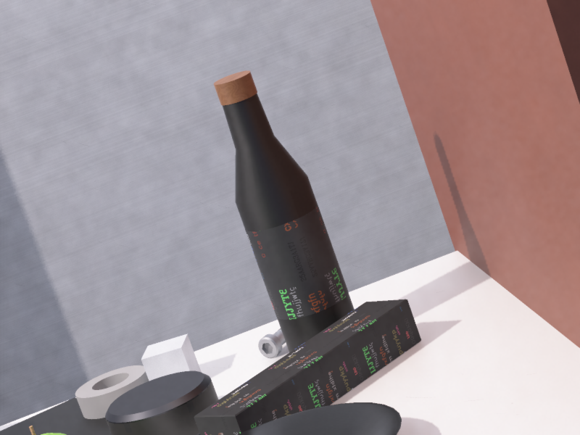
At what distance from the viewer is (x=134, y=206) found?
411.4 centimetres

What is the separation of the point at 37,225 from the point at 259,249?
2312 mm

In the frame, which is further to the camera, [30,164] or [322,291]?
[30,164]

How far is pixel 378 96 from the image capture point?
164.00 inches

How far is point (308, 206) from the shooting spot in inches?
71.12

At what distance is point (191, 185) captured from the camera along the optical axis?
412.7 cm

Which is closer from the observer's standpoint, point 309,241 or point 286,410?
point 286,410

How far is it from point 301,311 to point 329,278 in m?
0.033

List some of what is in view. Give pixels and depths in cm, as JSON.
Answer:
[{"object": "can", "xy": [162, 405], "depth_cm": 173.3}]

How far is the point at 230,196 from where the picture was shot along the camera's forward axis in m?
4.144

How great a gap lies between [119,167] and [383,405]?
2529 mm

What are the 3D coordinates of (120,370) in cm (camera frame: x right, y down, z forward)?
(-13.9, 12.6, 192.4)

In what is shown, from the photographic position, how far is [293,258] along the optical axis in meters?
1.804

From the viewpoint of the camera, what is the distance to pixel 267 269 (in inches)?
71.51

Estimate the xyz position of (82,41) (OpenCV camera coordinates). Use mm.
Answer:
(-359, -304, 4048)

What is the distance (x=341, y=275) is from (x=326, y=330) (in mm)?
73

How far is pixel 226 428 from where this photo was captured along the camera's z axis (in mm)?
1662

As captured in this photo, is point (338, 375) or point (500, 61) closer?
point (500, 61)
